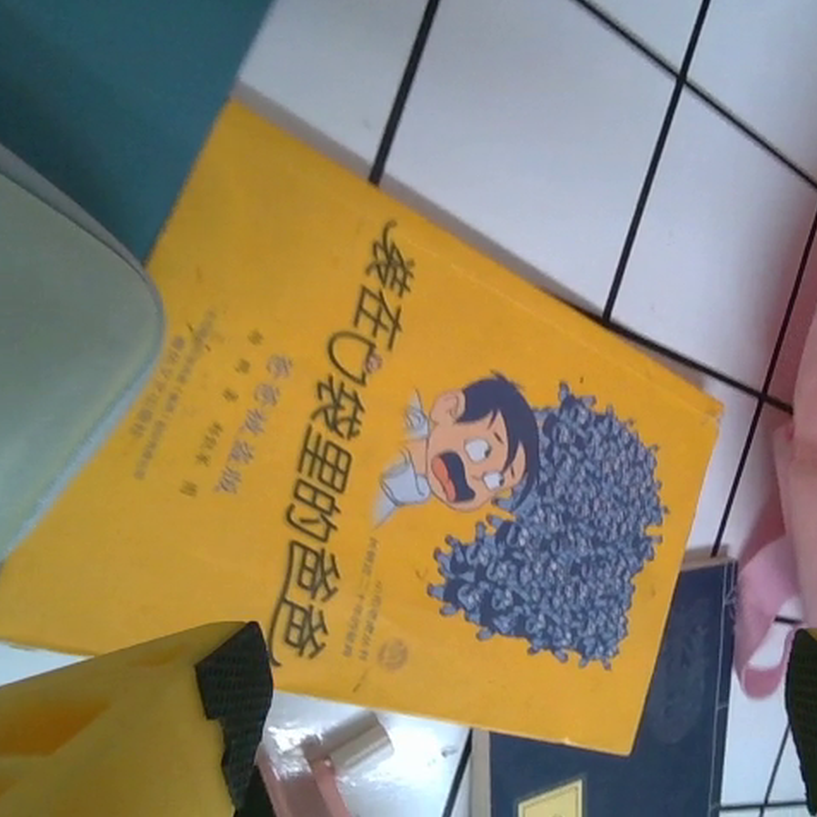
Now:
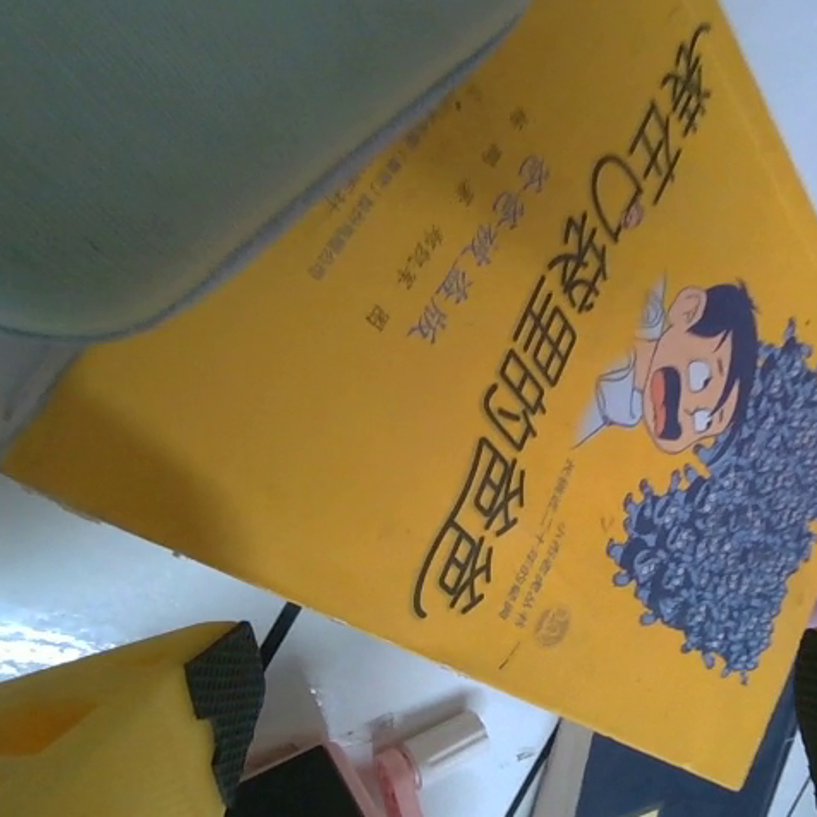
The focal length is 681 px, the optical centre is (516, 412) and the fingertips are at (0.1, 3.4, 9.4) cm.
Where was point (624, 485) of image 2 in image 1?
[430, 543]
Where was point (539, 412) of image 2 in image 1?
[335, 513]
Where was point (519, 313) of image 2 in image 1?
[297, 454]
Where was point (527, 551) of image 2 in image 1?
[353, 607]
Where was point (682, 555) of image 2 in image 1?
[506, 581]
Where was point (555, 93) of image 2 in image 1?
[279, 312]
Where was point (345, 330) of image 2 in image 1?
[169, 503]
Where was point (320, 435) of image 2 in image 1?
[168, 568]
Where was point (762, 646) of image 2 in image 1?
[619, 636]
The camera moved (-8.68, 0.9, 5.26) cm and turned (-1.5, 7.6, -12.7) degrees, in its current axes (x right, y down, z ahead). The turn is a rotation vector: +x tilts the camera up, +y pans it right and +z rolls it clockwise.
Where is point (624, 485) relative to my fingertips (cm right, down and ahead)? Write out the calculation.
In image 1: (430, 543)
Lens distortion: small
Corrected for the turn = (430, 543) rotated by (1.5, -7.6, 12.7) degrees = (312, 495)
Parallax in x = 312 - 624 = -312 px
Pixels from centre = 312 - 516 = -204 px
Depth = (focal length × move right - pixels from centre × move ahead) / parallax = (681 × (-8.68) - (-204) × 5.26) / (-312) = (-5911.08 - (-1073.04)) / (-312) = -4838.04 / (-312) = 15.5 cm
Right of the camera = (x - centre x) × depth / focal length = (624 - 516) × 15.5 / 681 = 2.5 cm
Down from the camera = (y - centre y) × depth / focal length = (485 - 412) × 15.5 / 681 = 1.7 cm
From the fingertips = (right, down, depth) - fingertips = (2.5, 1.7, 15.5) - (0.1, 3.4, 9.4) = (2.4, -1.7, 6.1) cm
Between the fingers? no
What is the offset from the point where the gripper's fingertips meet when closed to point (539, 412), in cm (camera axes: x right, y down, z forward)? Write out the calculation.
In image 1: (335, 513)
Lens distortion: small
Corrected for the turn = (335, 513) rotated by (1.5, -7.6, 12.7) degrees = (219, 445)
Parallax in x = 219 - 539 = -320 px
Pixels from centre = 219 - 516 = -297 px
Depth = (focal length × move right - pixels from centre × move ahead) / parallax = (681 × (-8.68) - (-297) × 5.26) / (-320) = (-5911.08 - (-1562.22)) / (-320) = -4348.86 / (-320) = 13.6 cm
Right of the camera = (x - centre x) × depth / focal length = (539 - 516) × 13.6 / 681 = 0.5 cm
Down from the camera = (y - centre y) × depth / focal length = (412 - 412) × 13.6 / 681 = 0.0 cm
From the fingertips = (right, down, depth) - fingertips = (0.5, 0.0, 13.6) - (0.1, 3.4, 9.4) = (0.4, -3.4, 4.2) cm
Between the fingers? no
